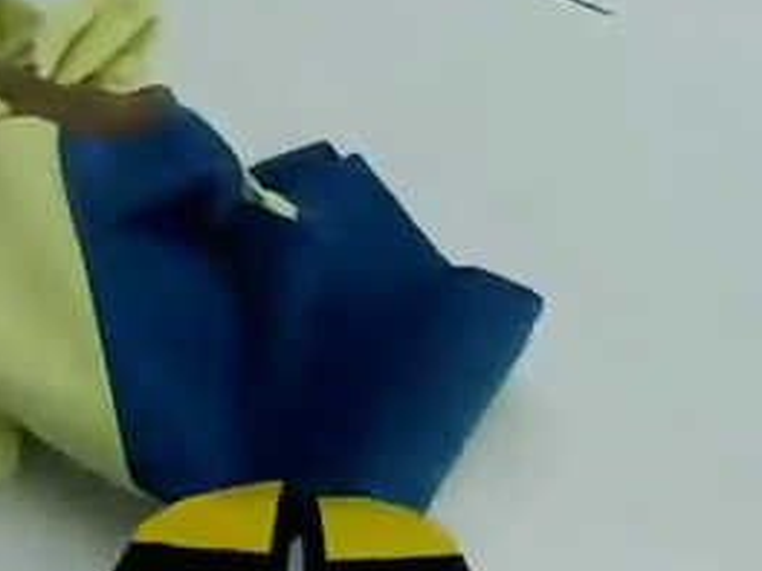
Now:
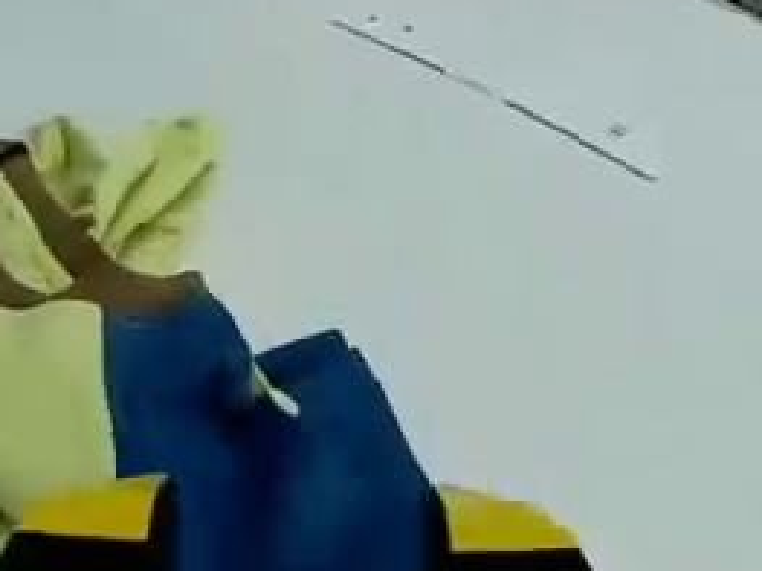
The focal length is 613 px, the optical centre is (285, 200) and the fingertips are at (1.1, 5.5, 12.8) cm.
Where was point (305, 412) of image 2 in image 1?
[304, 213]
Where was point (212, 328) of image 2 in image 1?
[191, 144]
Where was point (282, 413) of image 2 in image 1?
[277, 215]
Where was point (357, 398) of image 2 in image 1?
[363, 198]
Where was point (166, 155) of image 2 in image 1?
[107, 11]
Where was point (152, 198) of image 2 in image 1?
[96, 50]
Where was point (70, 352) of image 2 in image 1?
[21, 166]
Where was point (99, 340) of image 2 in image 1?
[55, 148]
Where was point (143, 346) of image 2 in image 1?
[109, 165]
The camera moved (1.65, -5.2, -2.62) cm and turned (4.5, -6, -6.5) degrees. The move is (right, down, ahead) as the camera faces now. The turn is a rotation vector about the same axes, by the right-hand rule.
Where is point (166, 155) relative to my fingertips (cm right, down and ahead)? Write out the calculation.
Match in image 1: (107, 11)
Lens distortion: too large to triangulate
Estimated depth ≈ 31.5 cm
Right of the camera = (x - centre x) * depth / focal length = (166 - 285) * 31.5 / 613 = -6.1 cm
Down from the camera = (y - centre y) * depth / focal length = (155 - 200) * 31.5 / 613 = -2.3 cm
From the fingertips = (right, down, depth) - fingertips = (-6.1, -2.3, 31.5) - (1.1, 5.5, 12.8) = (-7.2, -7.8, 18.7) cm
Is that point where the fingertips would close? no
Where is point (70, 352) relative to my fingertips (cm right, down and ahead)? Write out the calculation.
Match in image 1: (21, 166)
Lens distortion: too large to triangulate
Estimated depth ≈ 18.5 cm
Right of the camera ≈ -6.9 cm
Down from the camera ≈ 4.9 cm
From the fingertips = (right, down, depth) - fingertips = (-6.9, 4.9, 18.5) - (1.1, 5.5, 12.8) = (-8.0, -0.6, 5.7) cm
Is that point where the fingertips would close? no
